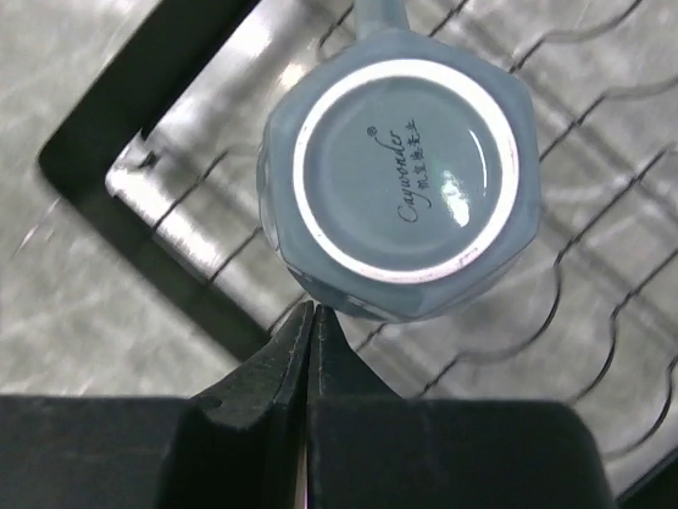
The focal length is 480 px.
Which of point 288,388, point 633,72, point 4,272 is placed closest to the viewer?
point 288,388

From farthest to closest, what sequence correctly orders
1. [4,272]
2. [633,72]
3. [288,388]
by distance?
[4,272]
[633,72]
[288,388]

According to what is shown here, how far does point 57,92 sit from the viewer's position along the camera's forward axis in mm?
241

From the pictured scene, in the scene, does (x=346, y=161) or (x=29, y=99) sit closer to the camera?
(x=346, y=161)

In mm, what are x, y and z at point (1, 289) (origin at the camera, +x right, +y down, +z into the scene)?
(-183, 19, 254)

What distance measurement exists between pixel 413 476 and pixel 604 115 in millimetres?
243

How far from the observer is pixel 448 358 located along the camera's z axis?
0.243 m

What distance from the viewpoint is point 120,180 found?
0.244m

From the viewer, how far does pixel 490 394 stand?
0.244 meters

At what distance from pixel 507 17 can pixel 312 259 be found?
186mm

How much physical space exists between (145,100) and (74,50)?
7.7cm

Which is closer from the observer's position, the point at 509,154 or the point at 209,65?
the point at 509,154

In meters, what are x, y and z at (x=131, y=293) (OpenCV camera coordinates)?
(-0.110, 0.021, 0.250)

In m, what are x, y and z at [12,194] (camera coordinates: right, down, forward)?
(-0.172, -0.032, 0.248)

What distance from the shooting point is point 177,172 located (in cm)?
24.1

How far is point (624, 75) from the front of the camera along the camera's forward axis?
0.224 m

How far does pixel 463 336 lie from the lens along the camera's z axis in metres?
0.242

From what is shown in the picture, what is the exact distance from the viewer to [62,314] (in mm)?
254

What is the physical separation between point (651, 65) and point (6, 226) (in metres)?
0.332

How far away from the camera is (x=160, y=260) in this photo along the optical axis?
20.6 centimetres

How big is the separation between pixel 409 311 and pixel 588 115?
17.9cm

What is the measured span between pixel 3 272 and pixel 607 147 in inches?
12.43

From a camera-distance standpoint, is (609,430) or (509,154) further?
(609,430)
